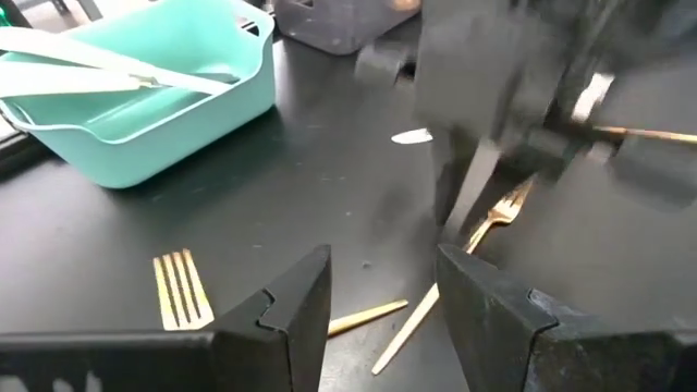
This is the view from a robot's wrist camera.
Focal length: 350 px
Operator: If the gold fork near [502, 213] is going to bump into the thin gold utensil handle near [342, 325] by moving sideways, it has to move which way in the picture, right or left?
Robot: left
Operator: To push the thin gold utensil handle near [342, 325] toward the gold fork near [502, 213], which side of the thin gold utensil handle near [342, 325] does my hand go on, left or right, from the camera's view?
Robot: left
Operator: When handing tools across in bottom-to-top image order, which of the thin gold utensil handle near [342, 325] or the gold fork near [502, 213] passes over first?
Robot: the thin gold utensil handle
